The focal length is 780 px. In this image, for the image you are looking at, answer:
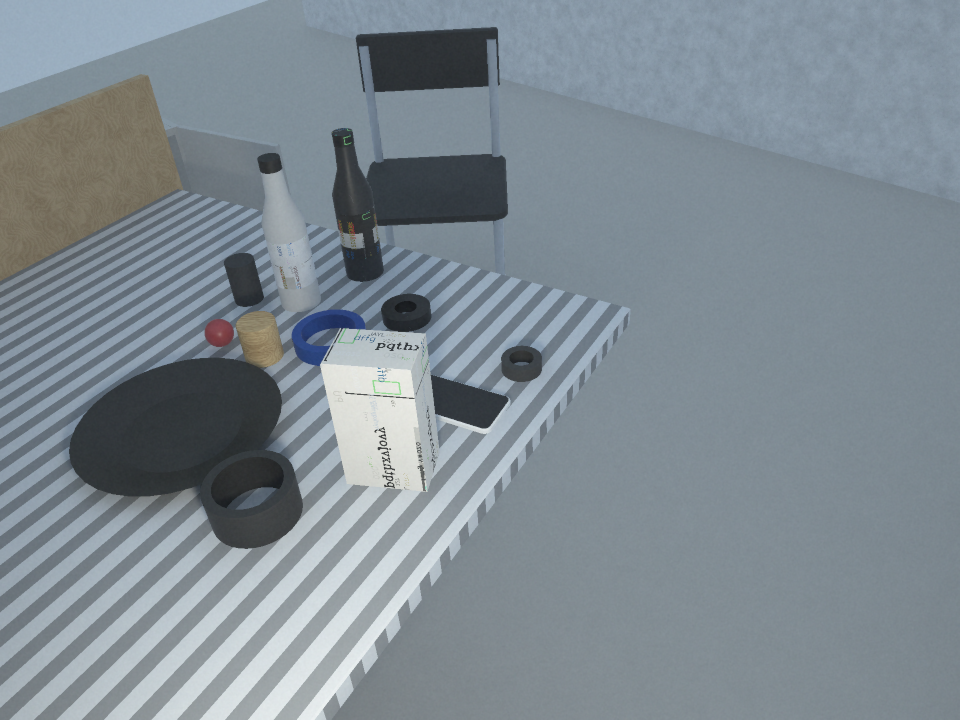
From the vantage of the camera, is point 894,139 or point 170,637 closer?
point 170,637

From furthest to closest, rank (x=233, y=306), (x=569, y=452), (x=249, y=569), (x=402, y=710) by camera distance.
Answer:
(x=569, y=452) → (x=402, y=710) → (x=233, y=306) → (x=249, y=569)

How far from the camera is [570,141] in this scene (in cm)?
375.8

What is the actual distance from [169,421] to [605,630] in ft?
3.504

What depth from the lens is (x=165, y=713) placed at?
0.680 meters

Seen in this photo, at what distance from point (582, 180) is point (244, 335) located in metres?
2.603

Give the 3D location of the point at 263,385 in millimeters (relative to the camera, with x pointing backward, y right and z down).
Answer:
(-1008, -278, 33)

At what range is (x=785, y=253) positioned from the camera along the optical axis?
2838 mm

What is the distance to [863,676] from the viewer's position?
1.552m

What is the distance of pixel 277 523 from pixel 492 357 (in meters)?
0.375

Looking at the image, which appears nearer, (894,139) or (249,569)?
(249,569)

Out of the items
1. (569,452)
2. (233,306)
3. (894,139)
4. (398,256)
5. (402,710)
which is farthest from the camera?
(894,139)

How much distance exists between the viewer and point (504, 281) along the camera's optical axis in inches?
47.58

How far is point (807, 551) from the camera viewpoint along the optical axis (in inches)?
70.73

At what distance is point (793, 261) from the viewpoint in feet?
9.160

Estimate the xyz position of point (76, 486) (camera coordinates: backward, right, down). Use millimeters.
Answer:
(-905, -466, 146)

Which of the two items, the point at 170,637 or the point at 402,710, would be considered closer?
the point at 170,637

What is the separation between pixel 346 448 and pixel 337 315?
0.319 meters

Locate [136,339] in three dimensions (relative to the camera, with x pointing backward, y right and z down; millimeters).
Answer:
(-1137, -498, -30)

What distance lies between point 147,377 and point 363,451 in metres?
0.371

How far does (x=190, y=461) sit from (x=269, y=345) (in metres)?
0.198

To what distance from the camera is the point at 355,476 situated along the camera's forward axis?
87.4 centimetres

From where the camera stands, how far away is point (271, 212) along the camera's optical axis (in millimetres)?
1081
